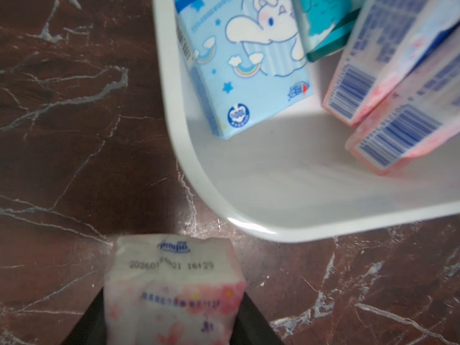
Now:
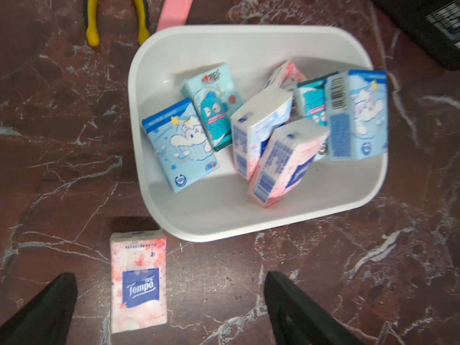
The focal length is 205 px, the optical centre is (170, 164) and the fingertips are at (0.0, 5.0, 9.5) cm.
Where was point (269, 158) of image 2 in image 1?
[443, 74]
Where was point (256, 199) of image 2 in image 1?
[365, 159]
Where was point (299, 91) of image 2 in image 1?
out of view
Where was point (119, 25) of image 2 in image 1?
out of view
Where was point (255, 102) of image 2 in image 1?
out of view
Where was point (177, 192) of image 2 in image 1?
[229, 137]
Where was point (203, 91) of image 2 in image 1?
out of view
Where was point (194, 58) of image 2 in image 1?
out of view
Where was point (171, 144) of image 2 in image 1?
[228, 38]
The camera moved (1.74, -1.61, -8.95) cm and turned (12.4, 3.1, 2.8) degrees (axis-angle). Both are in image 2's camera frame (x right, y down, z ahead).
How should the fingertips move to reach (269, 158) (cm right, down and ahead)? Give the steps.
Match in image 1: (443, 74)
Lens distortion: small
Corrected for the turn = (443, 74) rotated by (-12.4, -3.1, -2.8) degrees = (394, 116)
Parallax in x = 394 - 269 = 125 px
Pixels from centre = 394 - 170 = 224 px
Depth = (focal length * move right - pixels from centre * move ahead) / parallax = (205 * 1.74 - 224 * (-8.95)) / 125 = (356.7 - (-2004.8)) / 125 = 2361.5 / 125 = 18.9 cm
Right of the camera = (x - centre x) * depth / focal length = (269 - 170) * 18.9 / 205 = 9.1 cm
Down from the camera = (y - centre y) * depth / focal length = (158 - 164) * 18.9 / 205 = -0.6 cm
From the fingertips = (right, down, depth) - fingertips = (9.1, -0.6, 18.9) - (0.0, 5.0, 9.5) = (9.1, -5.6, 9.4) cm
Would closing now pinch that exact spot? no
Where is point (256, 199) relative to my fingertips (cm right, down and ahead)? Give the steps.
Match in image 1: (365, 159)
Lens distortion: small
Corrected for the turn = (365, 159) rotated by (-12.4, -3.1, -2.8) degrees = (348, 194)
Parallax in x = 348 - 256 = 92 px
Pixels from centre = 348 - 170 = 178 px
Depth = (focal length * move right - pixels from centre * move ahead) / parallax = (205 * 1.74 - 178 * (-8.95)) / 92 = (356.7 - (-1593.1)) / 92 = 1949.8 / 92 = 21.2 cm
Right of the camera: about 8.9 cm
Down from the camera: about 3.4 cm
From the fingertips = (right, down, depth) - fingertips = (8.9, 3.4, 21.2) - (0.0, 5.0, 9.5) = (8.9, -1.6, 11.7) cm
Would closing now pinch that exact spot? no
